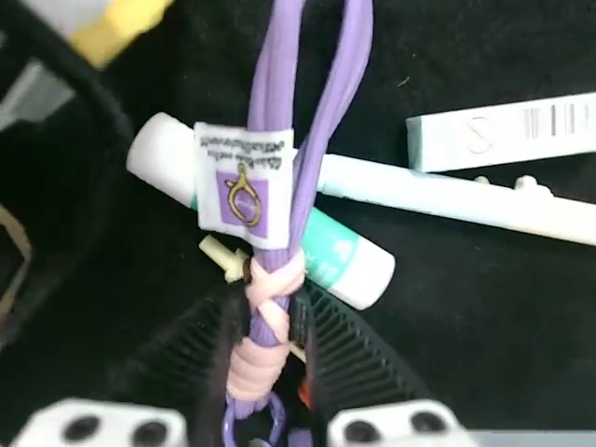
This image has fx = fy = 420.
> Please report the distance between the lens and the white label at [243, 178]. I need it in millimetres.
Around 108 mm.
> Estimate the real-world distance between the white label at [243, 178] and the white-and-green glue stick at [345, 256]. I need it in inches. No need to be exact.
Roughly 2 in.
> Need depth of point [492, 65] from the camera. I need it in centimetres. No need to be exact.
That's 13 cm.
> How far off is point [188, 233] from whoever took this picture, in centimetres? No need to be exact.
About 15 cm from the camera.
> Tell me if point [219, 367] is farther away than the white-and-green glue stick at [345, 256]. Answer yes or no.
no
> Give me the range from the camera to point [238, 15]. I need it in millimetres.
It's roughly 130 mm from the lens.
